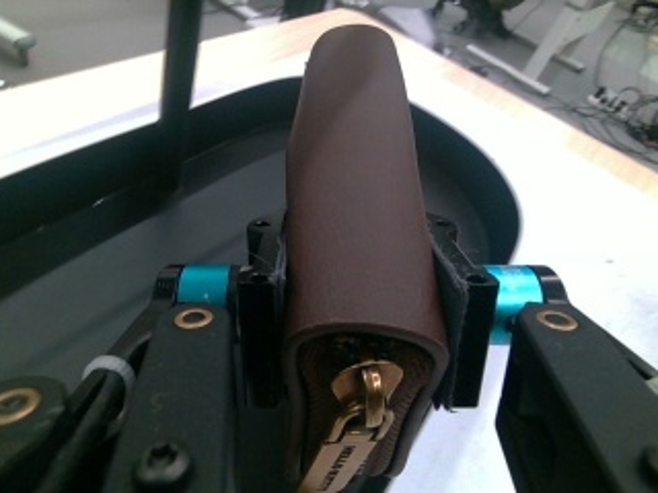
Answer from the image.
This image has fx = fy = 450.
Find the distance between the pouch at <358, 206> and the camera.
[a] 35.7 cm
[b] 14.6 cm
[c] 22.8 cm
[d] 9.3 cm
[d] 9.3 cm
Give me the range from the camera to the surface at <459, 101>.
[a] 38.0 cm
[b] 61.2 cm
[a] 38.0 cm
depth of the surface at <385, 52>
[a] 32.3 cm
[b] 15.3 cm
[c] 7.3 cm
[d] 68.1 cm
[b] 15.3 cm
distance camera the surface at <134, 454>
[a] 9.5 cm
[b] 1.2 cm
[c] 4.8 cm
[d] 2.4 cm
[c] 4.8 cm
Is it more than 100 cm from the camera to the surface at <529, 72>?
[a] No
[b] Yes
[b] Yes
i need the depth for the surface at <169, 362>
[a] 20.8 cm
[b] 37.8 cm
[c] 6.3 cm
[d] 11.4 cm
[c] 6.3 cm
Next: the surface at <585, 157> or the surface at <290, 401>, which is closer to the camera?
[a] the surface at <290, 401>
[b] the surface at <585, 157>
[a] the surface at <290, 401>
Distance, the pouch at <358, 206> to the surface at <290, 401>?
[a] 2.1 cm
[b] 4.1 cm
[b] 4.1 cm
